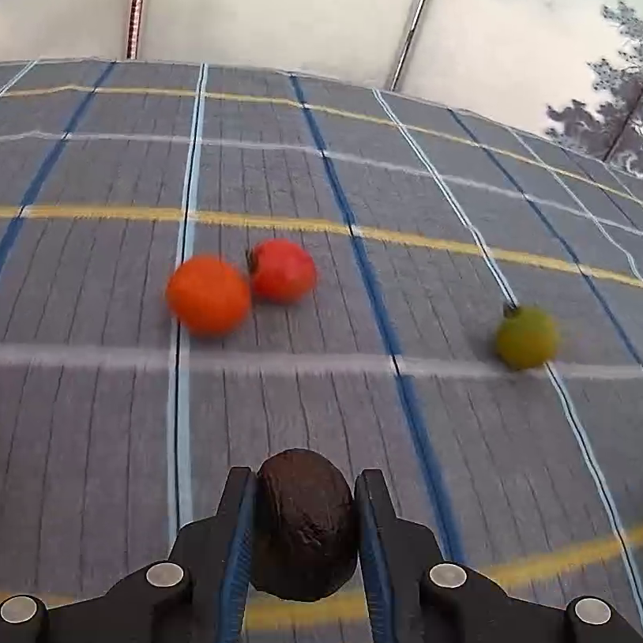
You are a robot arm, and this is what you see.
> Suppose someone insists the dark brown fruit seen at (x=306, y=544) is not closer to the camera than the green fruit seen at (x=527, y=336). Are they wrong or right?
Wrong
> Suppose a gust pushed the green fruit seen at (x=527, y=336) leftward in the camera's view. Would that bring it nearer to the dark brown fruit seen at (x=306, y=544) side to side?
Yes
> To stop the red fruit seen at (x=283, y=272) from being pushed sideways into the green fruit seen at (x=527, y=336), which side of the red fruit seen at (x=283, y=272) should a stopper go on, left or right, as the camera sees it?
Right
> If a vertical line is drawn on the image halfway between the orange fruit seen at (x=208, y=295) and the dark brown fruit seen at (x=306, y=544), is the orange fruit seen at (x=208, y=295) to its right or left?
Left
> To approach the orange fruit seen at (x=208, y=295), should a gripper at the image's centre head right or left in the picture?
Left
> Starting at the camera, which would the arm touch after the shorter straight move, the dark brown fruit seen at (x=306, y=544) or the green fruit seen at (x=527, y=336)?
The dark brown fruit
